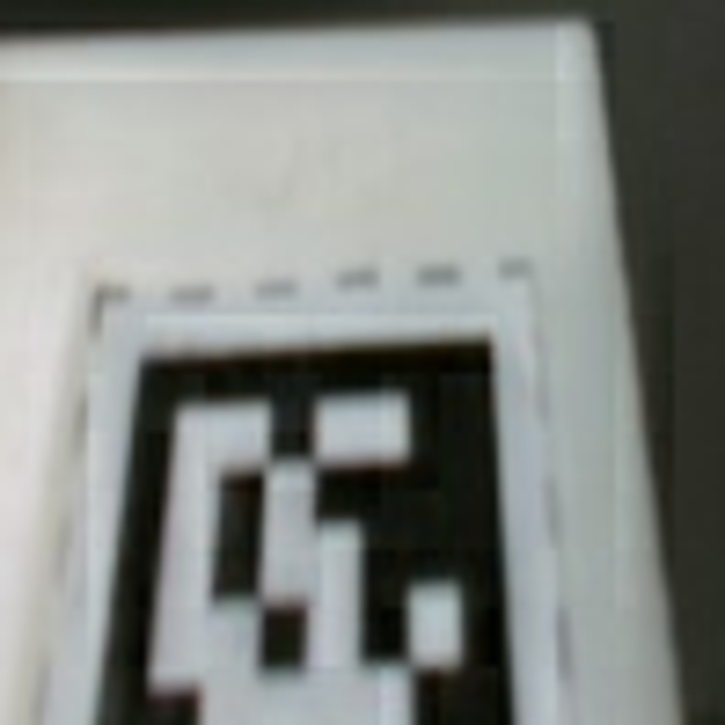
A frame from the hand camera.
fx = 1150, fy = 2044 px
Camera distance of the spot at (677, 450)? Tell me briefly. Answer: Estimated at 184 millimetres.
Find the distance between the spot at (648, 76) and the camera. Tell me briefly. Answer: 155 millimetres.
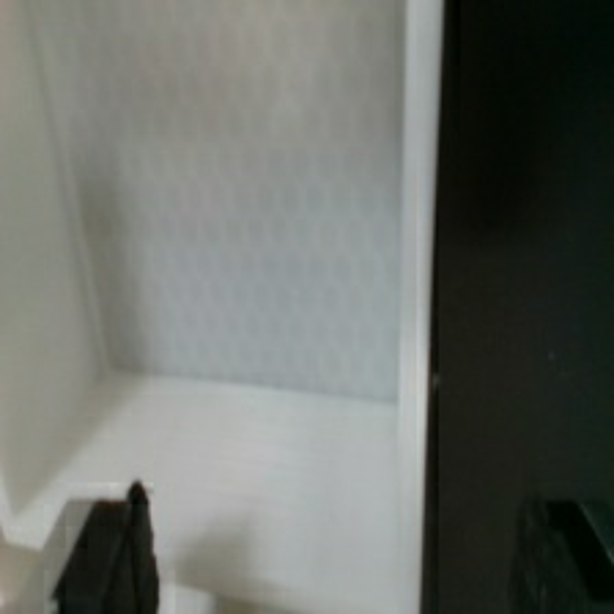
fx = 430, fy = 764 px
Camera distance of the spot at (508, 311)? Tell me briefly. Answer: Estimated at 111 millimetres.
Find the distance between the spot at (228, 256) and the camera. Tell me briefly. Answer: 124 millimetres.
